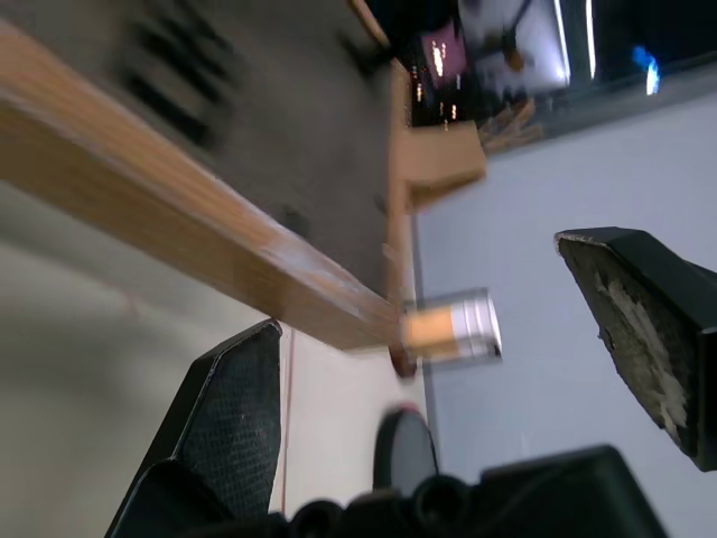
**For this image, determine the depth of the surface at (657,305). Measure in meters. A rough figure will do.**
Around 0.07 m.

**Could you figure out which of the surface at (271,389) and the surface at (659,288) is farther away?**
The surface at (271,389) is deeper.

**How far from the surface at (659,288) is the surface at (259,455)? Measure in meters. A rough figure will do.**
Best guess: 0.07 m.

